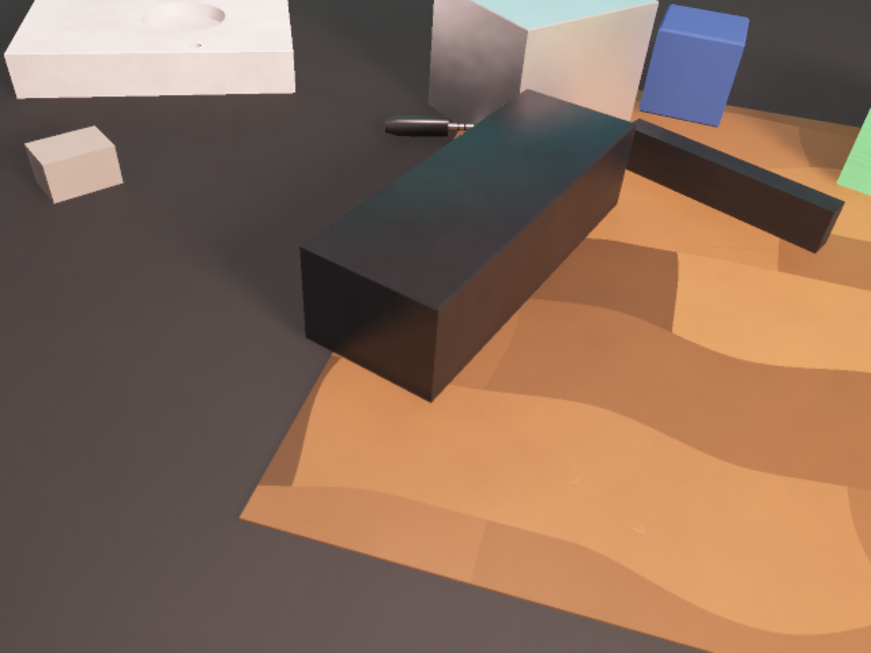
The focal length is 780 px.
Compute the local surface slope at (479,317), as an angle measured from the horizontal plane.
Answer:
90 degrees
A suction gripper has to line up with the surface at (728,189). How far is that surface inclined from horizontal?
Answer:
90 degrees
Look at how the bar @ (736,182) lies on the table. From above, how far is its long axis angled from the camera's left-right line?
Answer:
43 degrees
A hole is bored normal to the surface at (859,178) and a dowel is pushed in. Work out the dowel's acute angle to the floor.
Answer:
0 degrees
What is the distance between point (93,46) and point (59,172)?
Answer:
11.2 cm
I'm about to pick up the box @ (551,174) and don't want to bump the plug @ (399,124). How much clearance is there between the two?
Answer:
3.6 cm
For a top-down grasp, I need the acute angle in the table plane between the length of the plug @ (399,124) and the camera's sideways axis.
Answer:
5 degrees
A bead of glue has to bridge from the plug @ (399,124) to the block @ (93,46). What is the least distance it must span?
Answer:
6.7 cm
